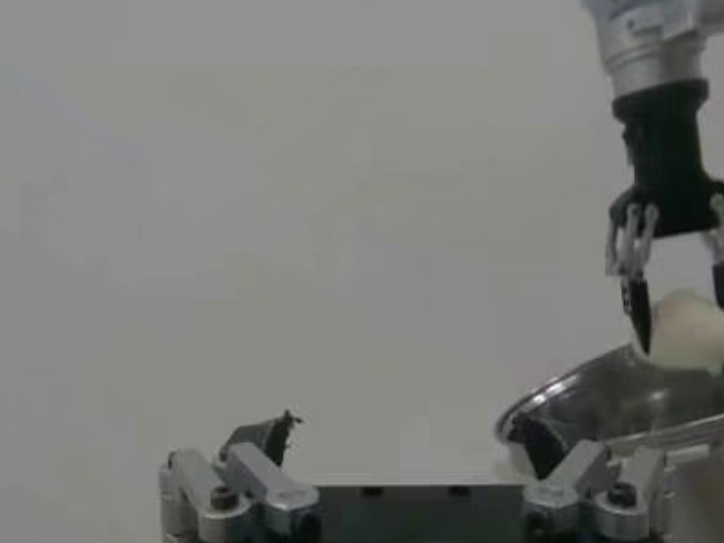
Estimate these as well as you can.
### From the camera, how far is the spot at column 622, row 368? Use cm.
approx. 50.9 centimeters

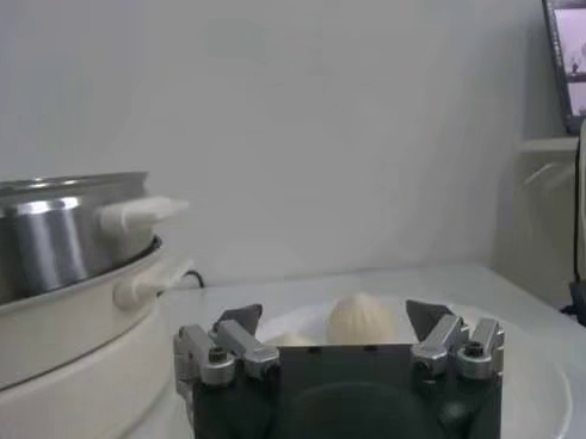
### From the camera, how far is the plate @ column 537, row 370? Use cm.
approx. 33.9 centimeters

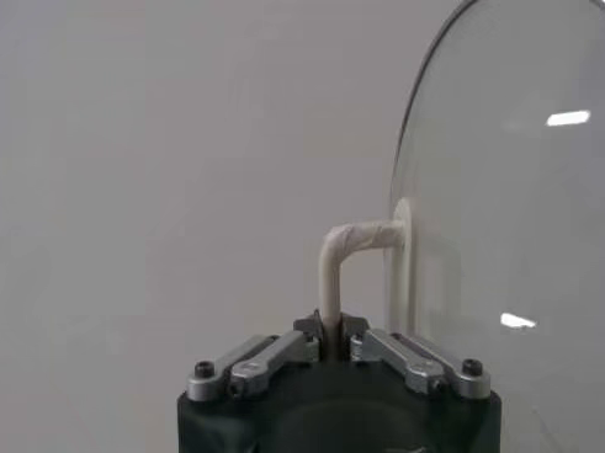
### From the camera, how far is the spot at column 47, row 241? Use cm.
approx. 57.0 centimeters

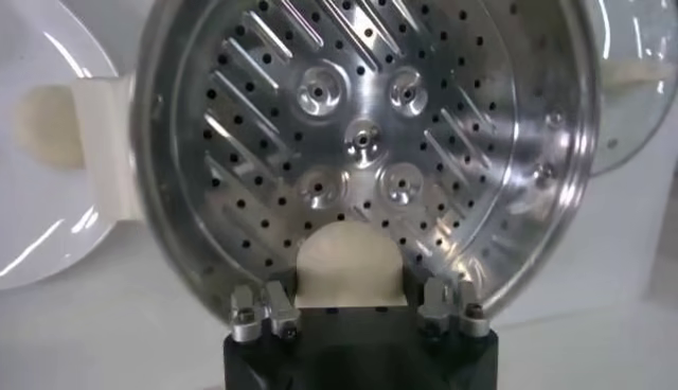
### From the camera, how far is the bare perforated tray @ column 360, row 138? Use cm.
approx. 27.8 centimeters

